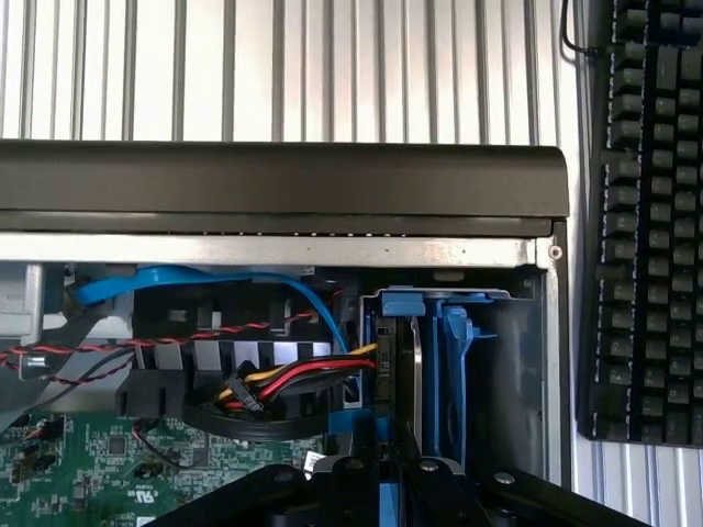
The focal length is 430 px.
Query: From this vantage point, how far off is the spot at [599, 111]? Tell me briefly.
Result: Close to 13.0 inches.
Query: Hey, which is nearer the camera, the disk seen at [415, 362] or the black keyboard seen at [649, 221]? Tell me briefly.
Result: the disk
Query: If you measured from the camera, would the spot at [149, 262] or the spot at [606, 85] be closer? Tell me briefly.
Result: the spot at [149, 262]
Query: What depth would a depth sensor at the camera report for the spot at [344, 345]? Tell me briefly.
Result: It's 8.6 inches away.
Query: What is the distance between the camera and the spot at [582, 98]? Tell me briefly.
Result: Looks like 13.7 inches.
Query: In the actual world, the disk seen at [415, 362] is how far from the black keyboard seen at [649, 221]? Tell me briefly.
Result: My estimate is 9.4 inches.
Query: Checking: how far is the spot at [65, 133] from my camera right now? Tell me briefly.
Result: Somewhere near 13.4 inches.
